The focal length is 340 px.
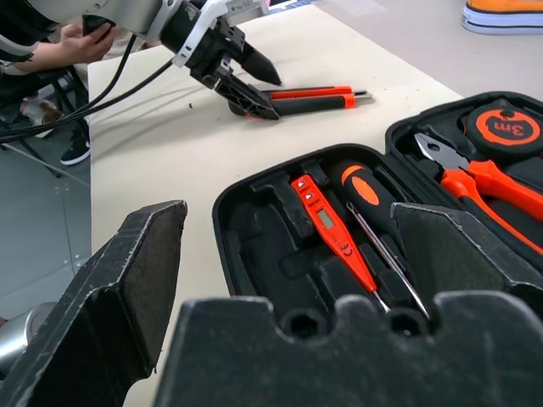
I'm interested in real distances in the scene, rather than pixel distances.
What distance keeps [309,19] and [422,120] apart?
0.997ft

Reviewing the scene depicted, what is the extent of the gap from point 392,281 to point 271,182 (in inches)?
4.47

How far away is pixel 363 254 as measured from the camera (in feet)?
0.711

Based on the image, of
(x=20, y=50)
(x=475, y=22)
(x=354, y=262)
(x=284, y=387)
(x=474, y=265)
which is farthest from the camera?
(x=475, y=22)

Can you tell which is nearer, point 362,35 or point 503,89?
point 503,89

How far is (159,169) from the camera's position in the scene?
330 mm

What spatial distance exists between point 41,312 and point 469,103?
449 millimetres

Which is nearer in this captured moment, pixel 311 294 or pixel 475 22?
pixel 311 294

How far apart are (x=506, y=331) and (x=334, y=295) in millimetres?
155

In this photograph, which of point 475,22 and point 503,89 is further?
point 475,22

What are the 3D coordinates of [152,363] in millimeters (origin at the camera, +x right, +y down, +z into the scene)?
(-23, 33, 67)

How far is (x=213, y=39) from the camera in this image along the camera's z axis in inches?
12.10

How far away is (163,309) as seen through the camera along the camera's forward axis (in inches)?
2.95

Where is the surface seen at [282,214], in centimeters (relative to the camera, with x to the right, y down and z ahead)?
(1.1, 0.9, 25.1)

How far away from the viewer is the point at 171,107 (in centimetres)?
39.9

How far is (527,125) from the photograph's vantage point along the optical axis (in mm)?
262

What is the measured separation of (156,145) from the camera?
14.05 inches

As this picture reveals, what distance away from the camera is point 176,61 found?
310mm

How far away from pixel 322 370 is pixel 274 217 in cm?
21.4

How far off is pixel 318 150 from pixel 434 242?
0.199m

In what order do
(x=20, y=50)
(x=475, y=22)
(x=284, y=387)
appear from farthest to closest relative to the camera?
(x=475, y=22) → (x=20, y=50) → (x=284, y=387)

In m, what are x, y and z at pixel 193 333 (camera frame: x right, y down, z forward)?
(-0.010, 0.018, 0.046)

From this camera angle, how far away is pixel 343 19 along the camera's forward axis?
472mm
